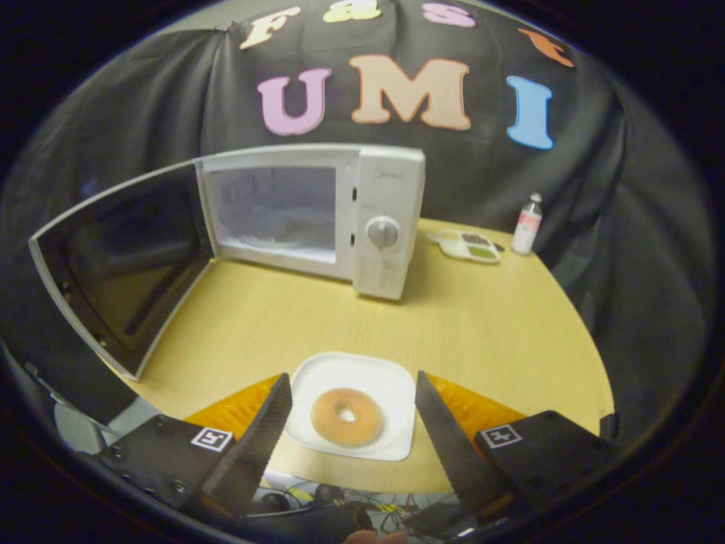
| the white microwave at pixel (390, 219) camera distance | 0.310 metres |
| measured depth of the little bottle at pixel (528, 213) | 0.526 metres |
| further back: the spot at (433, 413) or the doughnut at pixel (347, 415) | the doughnut at pixel (347, 415) |
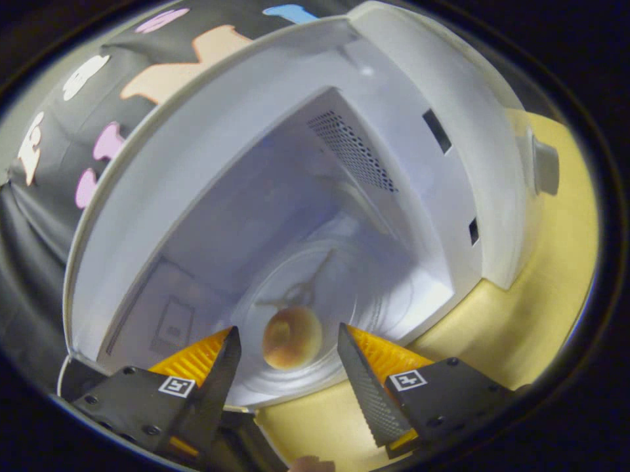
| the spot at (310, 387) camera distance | 0.144 metres |
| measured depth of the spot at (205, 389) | 0.058 metres |
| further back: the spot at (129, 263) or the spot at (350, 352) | the spot at (350, 352) |
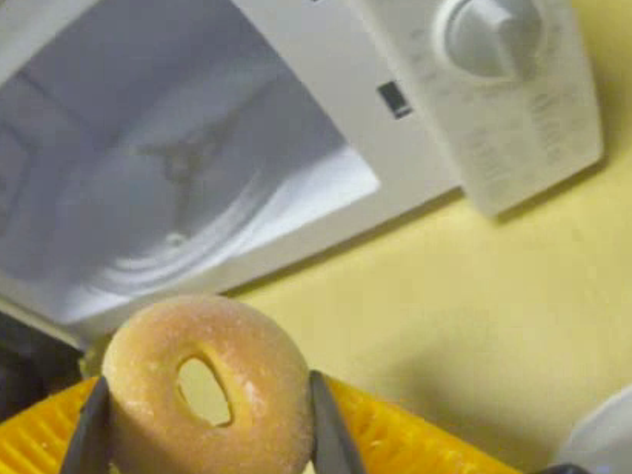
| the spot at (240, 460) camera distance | 0.116 metres |
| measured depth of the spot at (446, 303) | 0.267 metres |
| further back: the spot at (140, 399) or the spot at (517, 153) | the spot at (517, 153) |
